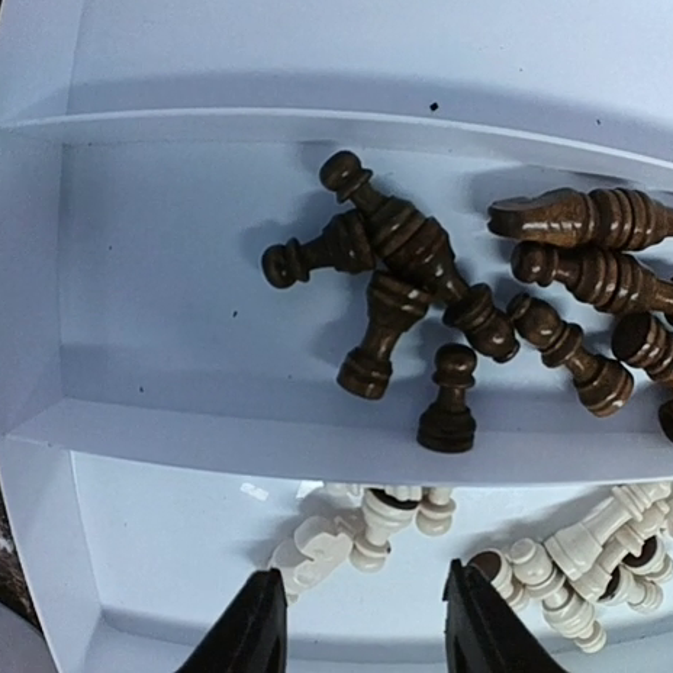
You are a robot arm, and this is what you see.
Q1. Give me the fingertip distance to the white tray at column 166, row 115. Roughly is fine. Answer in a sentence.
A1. It's 0.11 meters.

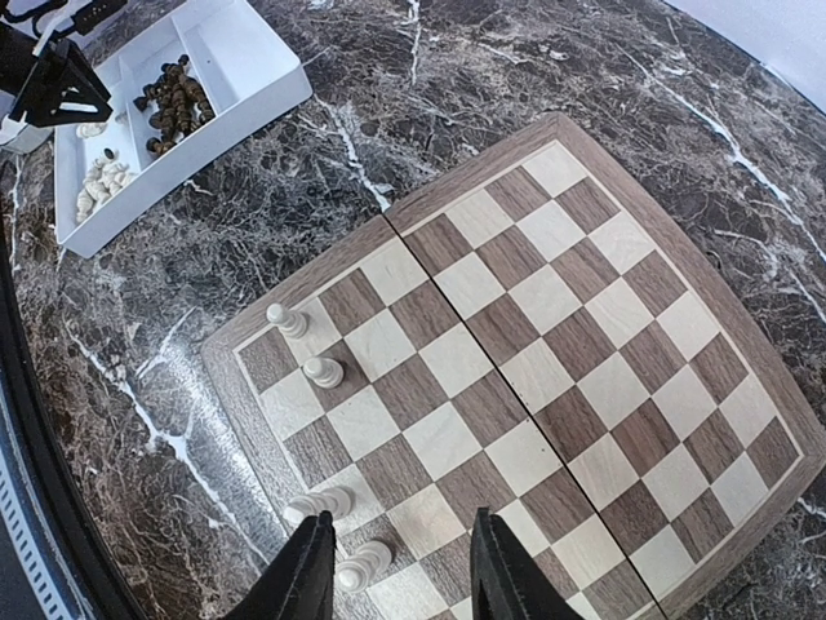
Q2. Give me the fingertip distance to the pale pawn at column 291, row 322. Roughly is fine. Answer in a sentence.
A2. It's 0.16 meters.

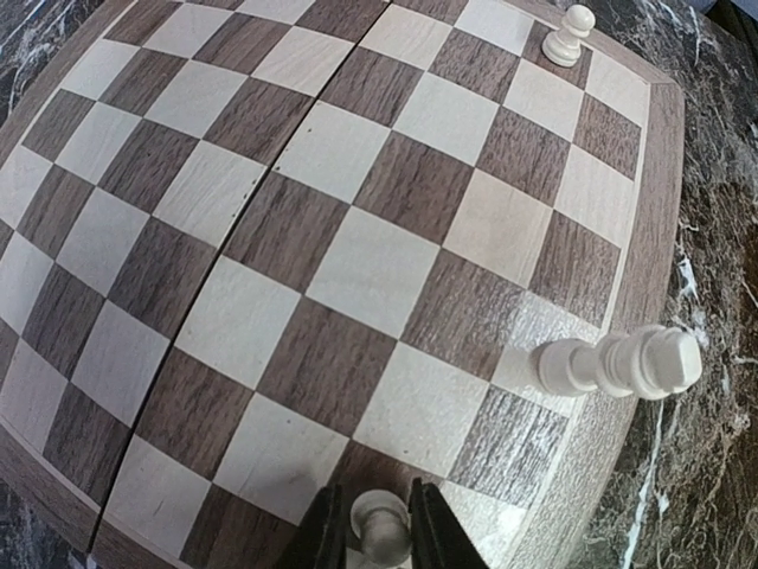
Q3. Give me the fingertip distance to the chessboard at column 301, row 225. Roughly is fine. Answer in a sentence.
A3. It's 0.08 meters.

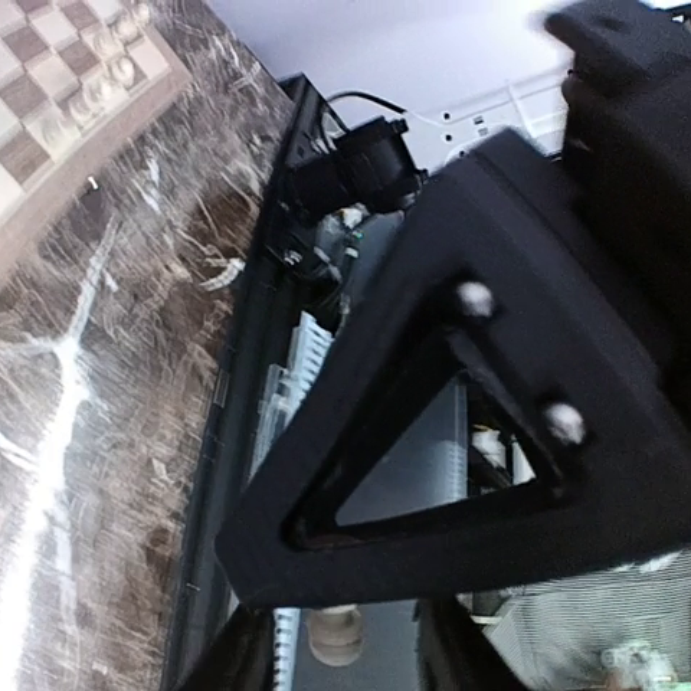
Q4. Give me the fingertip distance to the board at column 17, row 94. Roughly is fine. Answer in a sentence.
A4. It's 0.30 meters.

